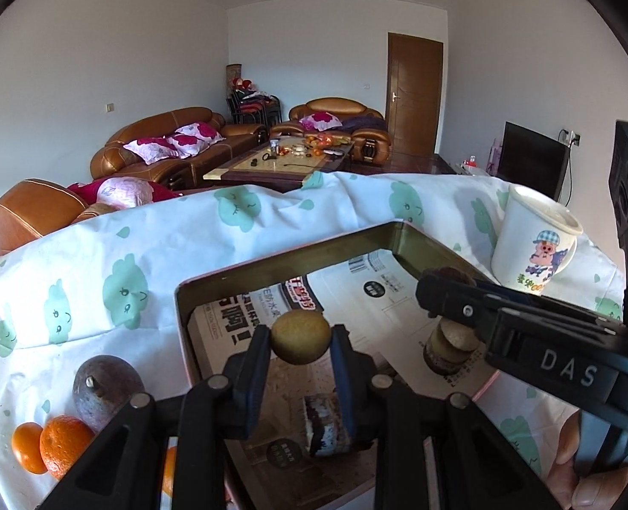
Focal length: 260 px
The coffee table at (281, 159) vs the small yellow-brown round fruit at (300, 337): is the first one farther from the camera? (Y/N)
Y
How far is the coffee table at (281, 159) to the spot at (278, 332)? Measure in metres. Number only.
1.745
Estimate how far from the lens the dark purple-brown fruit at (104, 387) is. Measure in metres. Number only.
0.088
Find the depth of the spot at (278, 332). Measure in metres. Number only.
0.107
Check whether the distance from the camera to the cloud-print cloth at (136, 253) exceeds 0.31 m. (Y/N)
N
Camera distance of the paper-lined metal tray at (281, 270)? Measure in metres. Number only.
0.195
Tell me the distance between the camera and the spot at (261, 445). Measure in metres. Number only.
0.111
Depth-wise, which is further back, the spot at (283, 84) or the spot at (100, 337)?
spot at (283, 84)
